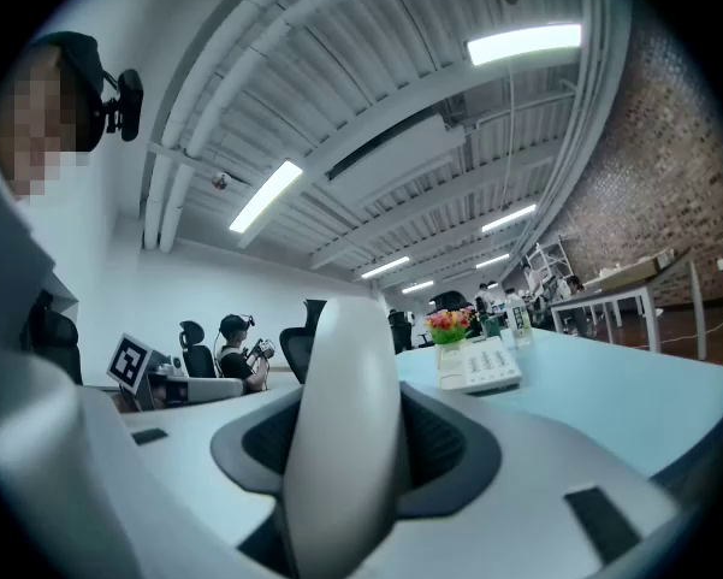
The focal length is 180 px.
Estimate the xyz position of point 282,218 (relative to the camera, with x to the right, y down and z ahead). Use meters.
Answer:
(-1.273, -1.149, 2.676)

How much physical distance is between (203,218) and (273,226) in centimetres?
114.7

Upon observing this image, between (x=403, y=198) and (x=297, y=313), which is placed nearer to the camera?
(x=403, y=198)

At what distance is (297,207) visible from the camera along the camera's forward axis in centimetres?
252.5

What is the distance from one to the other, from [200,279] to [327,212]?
85.88 inches

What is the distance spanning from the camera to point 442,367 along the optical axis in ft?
1.259

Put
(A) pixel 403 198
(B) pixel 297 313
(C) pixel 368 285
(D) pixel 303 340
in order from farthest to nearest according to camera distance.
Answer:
1. (C) pixel 368 285
2. (B) pixel 297 313
3. (A) pixel 403 198
4. (D) pixel 303 340

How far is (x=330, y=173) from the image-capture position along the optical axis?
6.365 ft

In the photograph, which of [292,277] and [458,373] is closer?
[458,373]

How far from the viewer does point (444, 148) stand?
1657mm

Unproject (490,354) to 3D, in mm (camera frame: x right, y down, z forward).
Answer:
(287, 144, 345)

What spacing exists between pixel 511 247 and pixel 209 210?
7.081m

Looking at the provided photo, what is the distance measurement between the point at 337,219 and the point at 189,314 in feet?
8.778

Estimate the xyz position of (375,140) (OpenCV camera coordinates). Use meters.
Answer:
(0.163, -1.606, 1.635)

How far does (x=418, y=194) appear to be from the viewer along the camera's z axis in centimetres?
280.6

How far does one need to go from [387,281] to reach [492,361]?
525.6 cm

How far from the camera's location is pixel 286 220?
2771 mm

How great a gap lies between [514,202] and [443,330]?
4.803 m

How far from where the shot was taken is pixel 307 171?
1.648 metres

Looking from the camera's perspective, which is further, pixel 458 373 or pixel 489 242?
pixel 489 242

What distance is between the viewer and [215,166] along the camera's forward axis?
159.6cm

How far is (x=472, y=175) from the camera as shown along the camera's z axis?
2392 mm

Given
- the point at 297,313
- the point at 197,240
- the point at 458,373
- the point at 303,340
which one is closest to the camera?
the point at 458,373
